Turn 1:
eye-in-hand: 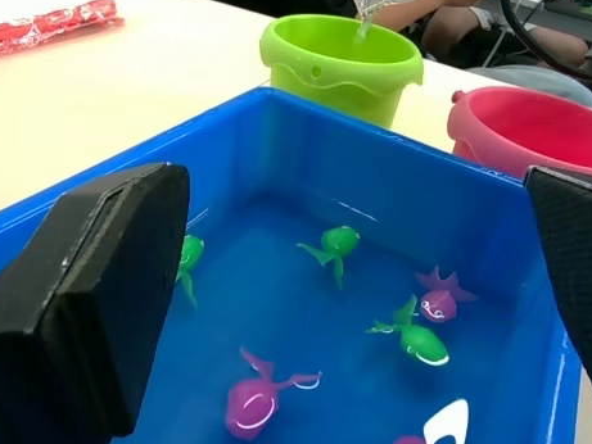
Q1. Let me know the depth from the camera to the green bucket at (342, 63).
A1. Roughly 30.5 cm

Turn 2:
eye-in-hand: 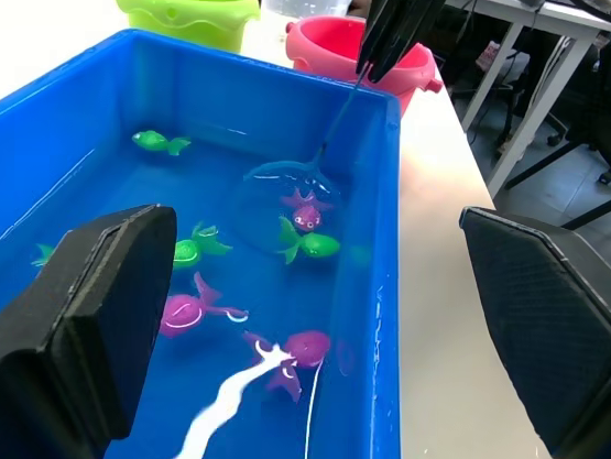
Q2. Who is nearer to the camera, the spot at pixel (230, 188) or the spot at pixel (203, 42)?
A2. The spot at pixel (230, 188)

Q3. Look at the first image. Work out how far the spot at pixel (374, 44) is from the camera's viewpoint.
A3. Roughly 36.1 cm

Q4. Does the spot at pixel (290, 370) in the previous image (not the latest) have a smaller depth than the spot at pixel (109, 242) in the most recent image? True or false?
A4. False

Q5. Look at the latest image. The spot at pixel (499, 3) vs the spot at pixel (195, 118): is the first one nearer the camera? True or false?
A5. False

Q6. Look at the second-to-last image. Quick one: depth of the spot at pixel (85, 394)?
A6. Roughly 6.5 cm

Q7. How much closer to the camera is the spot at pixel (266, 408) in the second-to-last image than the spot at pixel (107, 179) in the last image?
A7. 8.2 cm

